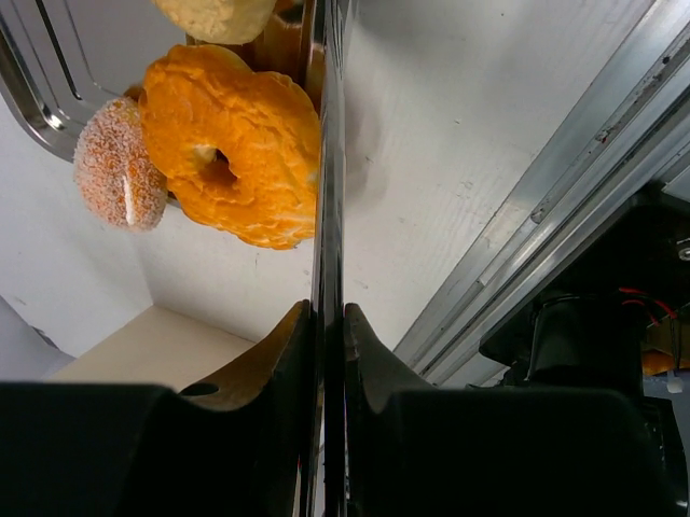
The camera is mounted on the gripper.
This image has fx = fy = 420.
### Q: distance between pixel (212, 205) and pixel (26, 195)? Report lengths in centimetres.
34.0 cm

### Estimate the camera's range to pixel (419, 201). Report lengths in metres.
0.273 m

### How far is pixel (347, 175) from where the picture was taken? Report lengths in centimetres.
27.7 cm

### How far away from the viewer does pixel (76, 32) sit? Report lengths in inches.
10.5 in

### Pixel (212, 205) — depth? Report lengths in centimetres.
26.4 cm

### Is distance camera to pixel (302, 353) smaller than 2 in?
no

